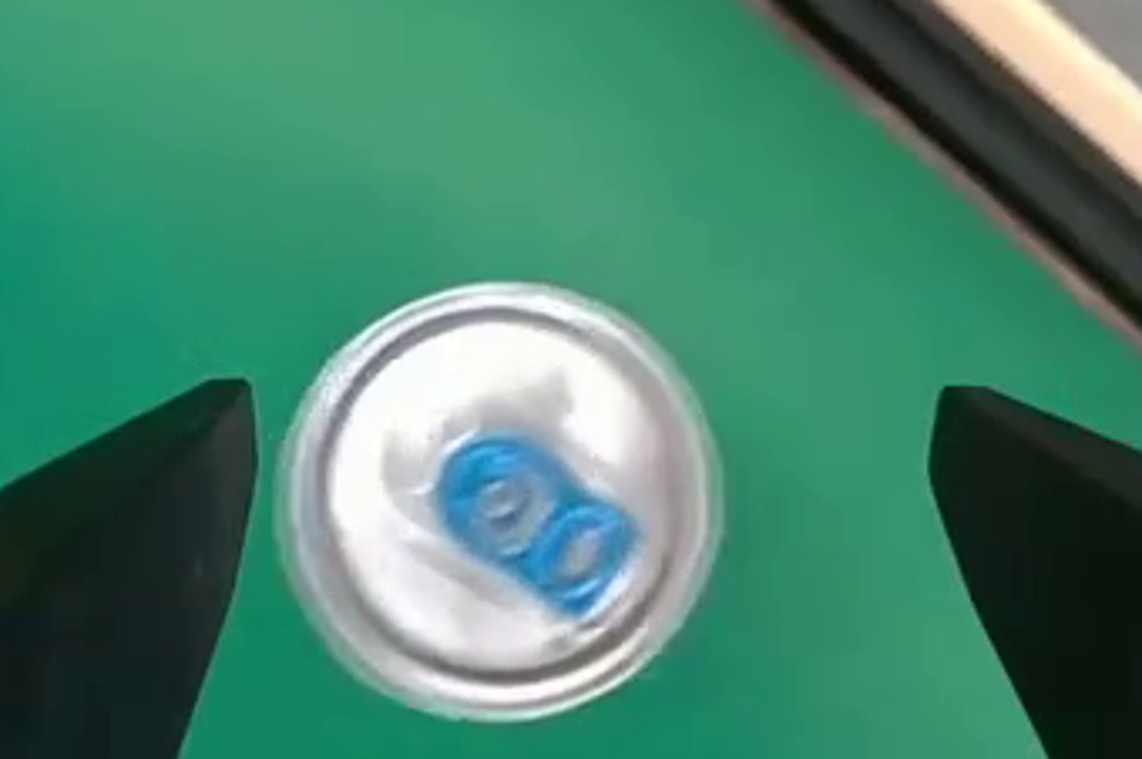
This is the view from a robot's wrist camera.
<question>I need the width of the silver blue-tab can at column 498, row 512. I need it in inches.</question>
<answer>Approximately 2.1 in.</answer>
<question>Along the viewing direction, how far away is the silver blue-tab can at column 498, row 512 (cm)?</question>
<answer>Its depth is about 13.1 cm.</answer>
